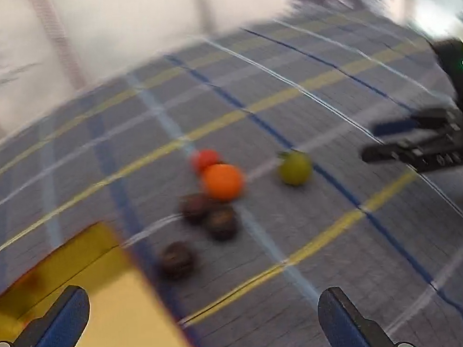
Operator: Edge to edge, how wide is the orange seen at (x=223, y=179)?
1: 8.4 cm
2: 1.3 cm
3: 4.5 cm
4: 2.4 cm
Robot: 3
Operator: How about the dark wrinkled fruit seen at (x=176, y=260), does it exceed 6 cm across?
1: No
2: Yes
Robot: 1
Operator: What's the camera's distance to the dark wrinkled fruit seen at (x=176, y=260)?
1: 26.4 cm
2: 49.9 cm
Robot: 1
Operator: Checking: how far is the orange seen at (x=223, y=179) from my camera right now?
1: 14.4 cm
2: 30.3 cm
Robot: 2
